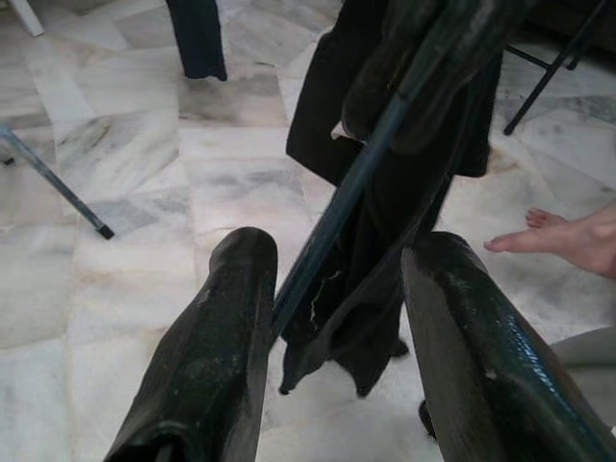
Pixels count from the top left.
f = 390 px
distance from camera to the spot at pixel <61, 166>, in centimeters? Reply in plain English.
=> The spot at pixel <61, 166> appears at a camera distance of 104 cm.
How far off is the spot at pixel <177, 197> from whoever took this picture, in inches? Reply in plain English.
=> From where the picture was taken, the spot at pixel <177, 197> is about 39 in away.
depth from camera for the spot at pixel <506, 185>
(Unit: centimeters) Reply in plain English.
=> Measured from the camera, the spot at pixel <506, 185> is 104 cm away.
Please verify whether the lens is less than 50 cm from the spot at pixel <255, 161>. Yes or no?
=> No.
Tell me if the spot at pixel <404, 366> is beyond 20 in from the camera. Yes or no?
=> Yes.
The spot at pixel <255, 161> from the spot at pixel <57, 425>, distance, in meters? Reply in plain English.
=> Straight-line distance, the spot at pixel <255, 161> to the spot at pixel <57, 425>: 0.72 m.
